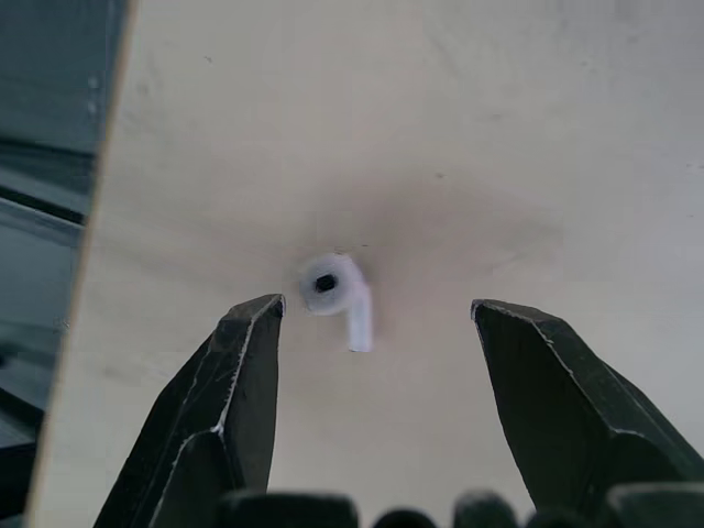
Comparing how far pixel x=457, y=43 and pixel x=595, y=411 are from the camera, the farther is pixel x=457, y=43.
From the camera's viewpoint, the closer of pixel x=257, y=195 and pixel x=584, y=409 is pixel x=584, y=409.
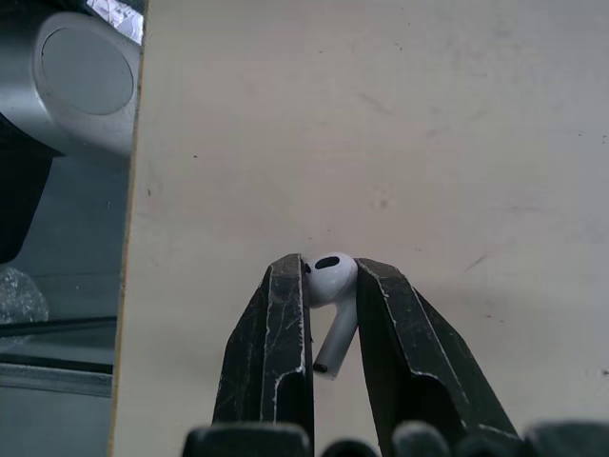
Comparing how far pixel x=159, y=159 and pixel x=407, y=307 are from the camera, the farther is pixel x=159, y=159.
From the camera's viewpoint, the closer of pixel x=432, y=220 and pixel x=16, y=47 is pixel x=432, y=220.
